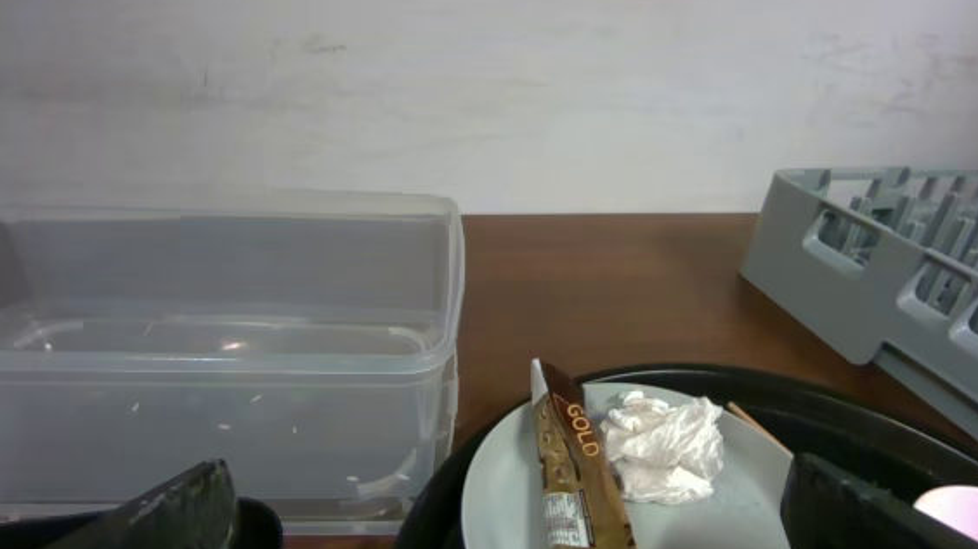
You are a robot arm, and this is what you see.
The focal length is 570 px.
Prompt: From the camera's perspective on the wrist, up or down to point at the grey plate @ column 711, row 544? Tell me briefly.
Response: I'd say down.

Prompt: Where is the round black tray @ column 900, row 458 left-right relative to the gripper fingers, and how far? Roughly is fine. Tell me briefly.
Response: Should be 24 centimetres to the right.

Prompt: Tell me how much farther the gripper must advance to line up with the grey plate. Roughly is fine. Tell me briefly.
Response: The grey plate: 12 centimetres.

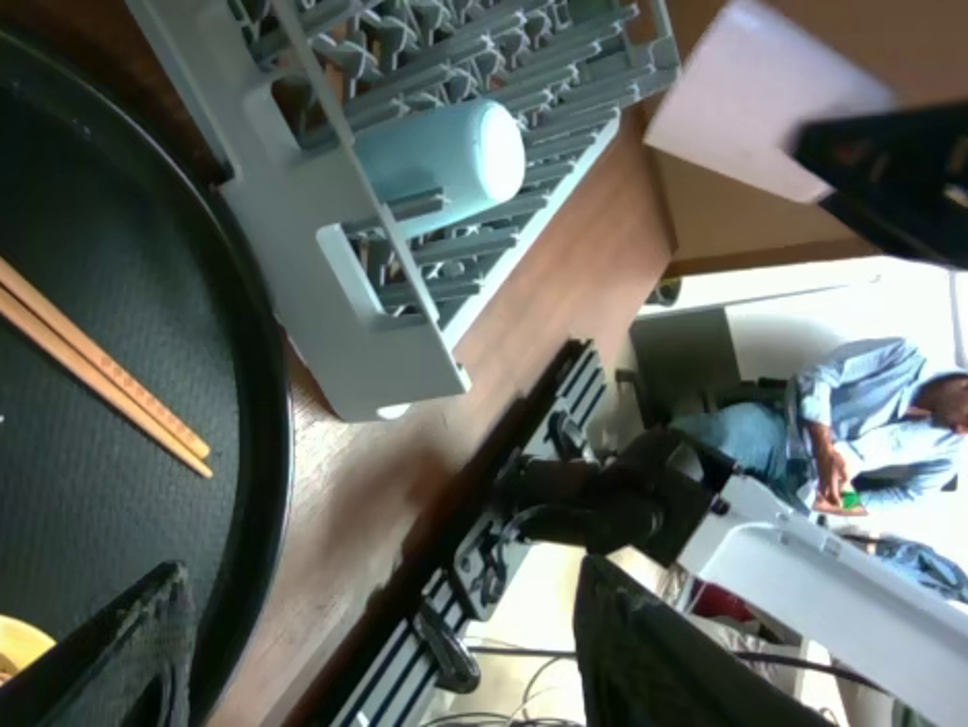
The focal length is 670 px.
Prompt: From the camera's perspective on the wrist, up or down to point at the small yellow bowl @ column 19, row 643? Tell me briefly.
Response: I'd say down.

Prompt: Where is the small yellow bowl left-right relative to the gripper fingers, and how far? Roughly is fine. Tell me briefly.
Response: Should be 14 centimetres to the left.

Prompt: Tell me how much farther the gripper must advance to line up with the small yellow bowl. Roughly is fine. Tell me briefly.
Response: The small yellow bowl: 11 centimetres.

